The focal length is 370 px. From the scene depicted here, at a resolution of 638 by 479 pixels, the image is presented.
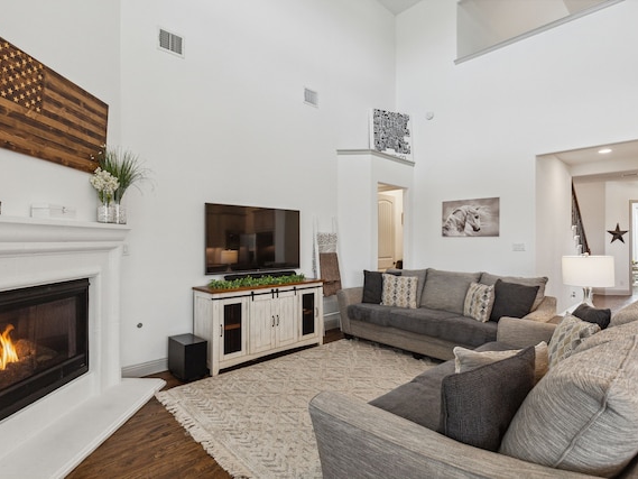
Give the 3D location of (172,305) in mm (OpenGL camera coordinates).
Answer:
(-1479, -665, -3652)

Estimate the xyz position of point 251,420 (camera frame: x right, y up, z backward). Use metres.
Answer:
(-0.48, -1.27, -2.57)

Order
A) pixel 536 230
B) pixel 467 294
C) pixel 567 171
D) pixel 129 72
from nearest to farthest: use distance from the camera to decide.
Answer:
pixel 129 72 → pixel 467 294 → pixel 536 230 → pixel 567 171

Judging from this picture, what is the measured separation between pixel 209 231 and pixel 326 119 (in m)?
2.56

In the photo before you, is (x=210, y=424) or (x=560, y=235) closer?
(x=210, y=424)

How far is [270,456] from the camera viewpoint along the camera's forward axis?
216cm

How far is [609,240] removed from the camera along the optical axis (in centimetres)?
854

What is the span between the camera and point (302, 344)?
4.24 metres

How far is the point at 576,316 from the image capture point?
222 centimetres

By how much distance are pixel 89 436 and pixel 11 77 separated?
225 cm

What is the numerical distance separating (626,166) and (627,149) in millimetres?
685

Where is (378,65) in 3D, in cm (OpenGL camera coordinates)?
(101, 297, -628)

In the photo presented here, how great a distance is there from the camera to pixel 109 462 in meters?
2.09

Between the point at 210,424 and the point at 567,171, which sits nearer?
the point at 210,424

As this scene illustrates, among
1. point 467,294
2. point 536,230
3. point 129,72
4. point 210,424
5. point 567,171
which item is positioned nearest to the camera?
point 210,424

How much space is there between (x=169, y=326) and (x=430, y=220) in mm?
4307

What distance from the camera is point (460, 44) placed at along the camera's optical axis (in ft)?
19.7

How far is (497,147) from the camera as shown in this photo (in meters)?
5.40

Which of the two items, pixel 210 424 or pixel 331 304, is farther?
pixel 331 304

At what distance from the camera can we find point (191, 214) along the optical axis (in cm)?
381

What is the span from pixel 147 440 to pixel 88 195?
188 centimetres

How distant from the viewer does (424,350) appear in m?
3.84

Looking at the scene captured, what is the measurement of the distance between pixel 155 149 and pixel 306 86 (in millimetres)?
2454
